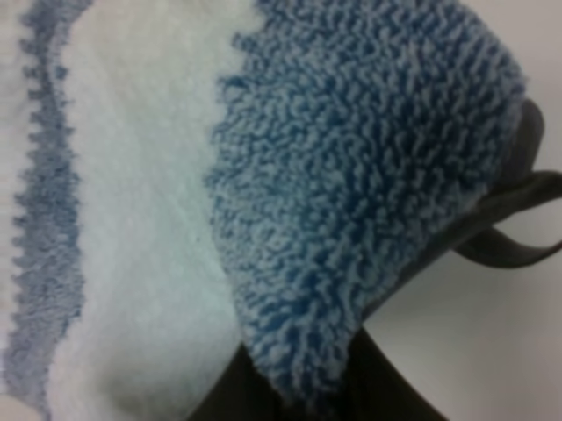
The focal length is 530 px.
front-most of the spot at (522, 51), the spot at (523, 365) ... the spot at (522, 51)
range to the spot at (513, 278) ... 344 mm
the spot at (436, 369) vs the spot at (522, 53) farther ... the spot at (436, 369)
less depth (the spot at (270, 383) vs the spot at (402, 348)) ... the spot at (270, 383)
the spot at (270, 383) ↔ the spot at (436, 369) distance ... 292 mm
